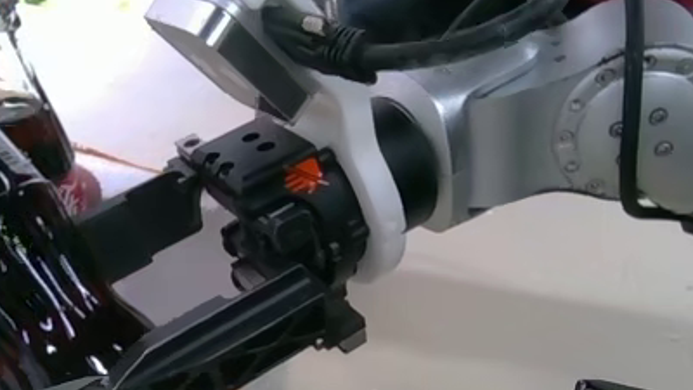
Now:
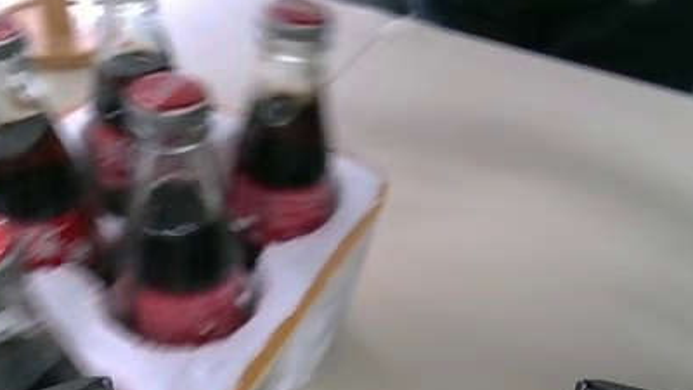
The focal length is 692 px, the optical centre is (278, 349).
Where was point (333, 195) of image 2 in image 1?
hidden
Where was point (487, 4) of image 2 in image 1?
hidden
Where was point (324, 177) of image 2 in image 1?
hidden
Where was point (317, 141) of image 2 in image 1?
hidden
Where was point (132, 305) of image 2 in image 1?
out of view
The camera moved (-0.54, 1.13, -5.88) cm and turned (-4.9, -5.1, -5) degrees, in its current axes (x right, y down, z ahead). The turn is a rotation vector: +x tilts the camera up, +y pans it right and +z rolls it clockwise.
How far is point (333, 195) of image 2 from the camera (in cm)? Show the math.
Same point in image 1: hidden, so can't triangulate
Depth by eye ~ 31.7 cm
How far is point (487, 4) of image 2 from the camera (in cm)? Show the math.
Same point in image 1: hidden, so can't triangulate
Depth by eye ~ 86.7 cm
